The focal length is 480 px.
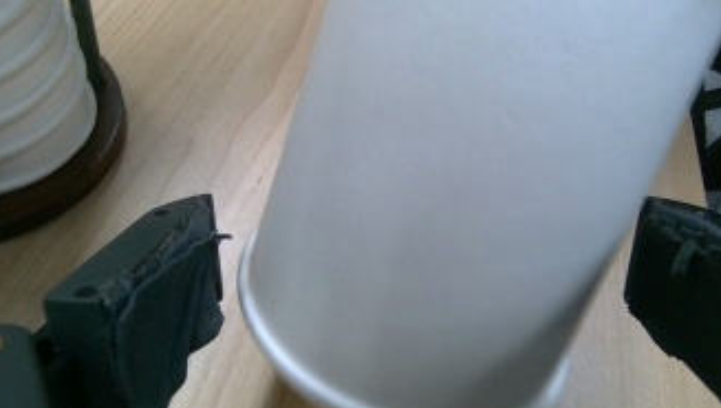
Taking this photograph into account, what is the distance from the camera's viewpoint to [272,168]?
20.7 centimetres

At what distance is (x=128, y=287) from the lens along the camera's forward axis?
6.4 centimetres

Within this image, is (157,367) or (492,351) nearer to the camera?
(157,367)

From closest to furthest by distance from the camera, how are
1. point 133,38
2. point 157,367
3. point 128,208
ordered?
point 157,367, point 128,208, point 133,38

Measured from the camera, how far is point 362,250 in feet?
0.296

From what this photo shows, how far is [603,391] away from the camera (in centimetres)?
18.3

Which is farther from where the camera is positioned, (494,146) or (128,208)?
(128,208)

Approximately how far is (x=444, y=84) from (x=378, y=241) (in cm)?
3.1

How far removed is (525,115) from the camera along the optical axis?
77mm

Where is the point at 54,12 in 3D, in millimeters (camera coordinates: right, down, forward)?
(-94, -59, 150)

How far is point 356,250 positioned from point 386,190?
0.53 inches

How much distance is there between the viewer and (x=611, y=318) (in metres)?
0.202

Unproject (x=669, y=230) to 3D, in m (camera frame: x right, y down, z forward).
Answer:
(0.053, 0.005, 0.080)

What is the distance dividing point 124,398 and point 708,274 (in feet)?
0.289

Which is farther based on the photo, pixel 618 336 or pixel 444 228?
pixel 618 336

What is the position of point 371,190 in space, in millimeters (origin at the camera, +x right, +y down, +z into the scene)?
(2, -2, 87)

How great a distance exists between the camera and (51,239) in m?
0.171

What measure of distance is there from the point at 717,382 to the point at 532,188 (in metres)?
0.041

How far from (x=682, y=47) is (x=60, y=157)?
18.6 centimetres

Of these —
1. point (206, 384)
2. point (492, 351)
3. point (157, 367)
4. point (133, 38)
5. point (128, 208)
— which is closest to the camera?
point (157, 367)

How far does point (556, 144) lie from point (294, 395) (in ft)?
0.402

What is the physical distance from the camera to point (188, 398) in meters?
0.152

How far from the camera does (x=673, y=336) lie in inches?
3.17
